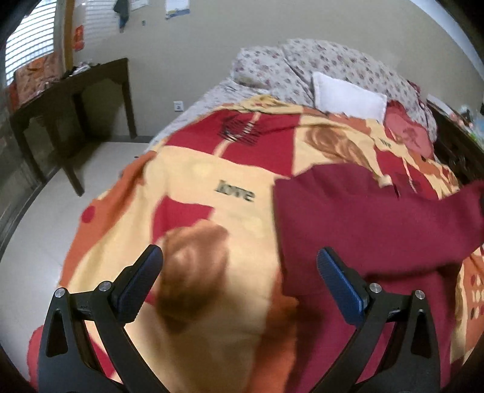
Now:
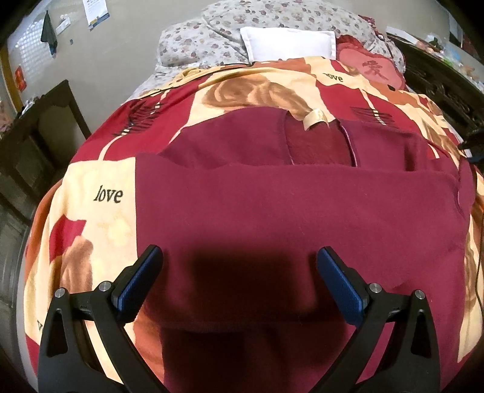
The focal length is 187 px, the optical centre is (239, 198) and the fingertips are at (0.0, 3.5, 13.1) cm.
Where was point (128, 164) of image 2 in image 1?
[257, 172]
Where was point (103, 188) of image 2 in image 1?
[228, 184]
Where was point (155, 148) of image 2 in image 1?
[277, 167]
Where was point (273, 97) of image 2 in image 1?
[350, 152]
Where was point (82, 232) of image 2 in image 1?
[210, 217]
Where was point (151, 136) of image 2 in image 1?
[264, 153]
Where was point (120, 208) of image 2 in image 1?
[255, 206]
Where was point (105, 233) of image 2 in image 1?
[241, 224]
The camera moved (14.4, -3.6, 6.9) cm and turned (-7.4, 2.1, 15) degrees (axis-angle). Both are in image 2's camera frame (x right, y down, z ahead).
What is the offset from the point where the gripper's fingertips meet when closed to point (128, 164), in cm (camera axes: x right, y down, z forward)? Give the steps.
Same point in image 1: (257, 172)
Lens distortion: too large to triangulate
Depth ~ 21.2 cm
Right of the camera ~ -14.7 cm
Down from the camera ~ -4.4 cm
Offset = (right, down, depth) - fingertips = (-14.7, -4.4, 21.2) - (0.0, 3.5, 13.1) = (-14.7, -7.9, 8.1) cm
Between the fingers? no
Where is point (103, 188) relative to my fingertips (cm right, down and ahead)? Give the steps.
Same point in image 1: (228, 184)
Lens distortion: too large to triangulate
Depth ~ 19.9 cm
Right of the camera ~ -17.9 cm
Down from the camera ~ -1.2 cm
Offset = (right, down, depth) - fingertips = (-17.9, -1.2, 19.9) - (0.0, 3.5, 13.1) = (-17.9, -4.7, 6.8) cm
Between the fingers? no
